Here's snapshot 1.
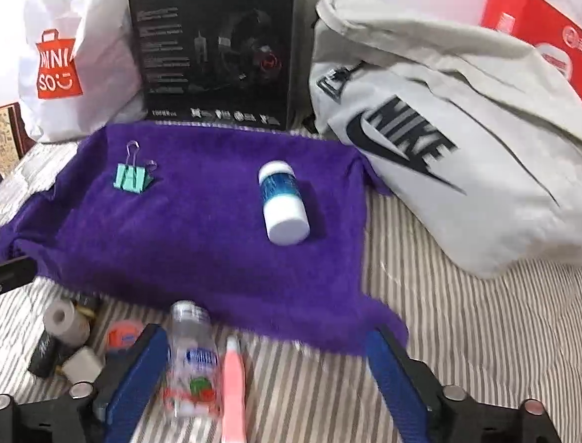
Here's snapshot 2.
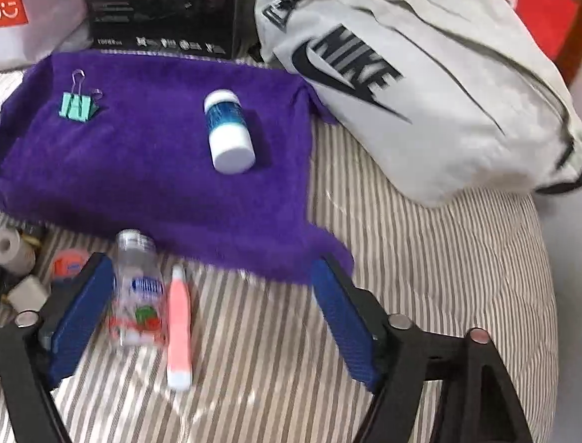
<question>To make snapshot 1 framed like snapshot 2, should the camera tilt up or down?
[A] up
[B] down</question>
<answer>[B]</answer>
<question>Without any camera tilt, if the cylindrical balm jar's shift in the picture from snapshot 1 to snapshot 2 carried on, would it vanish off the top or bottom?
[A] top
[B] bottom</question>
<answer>[A]</answer>
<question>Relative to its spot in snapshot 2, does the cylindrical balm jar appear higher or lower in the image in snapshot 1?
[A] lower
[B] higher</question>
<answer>[A]</answer>
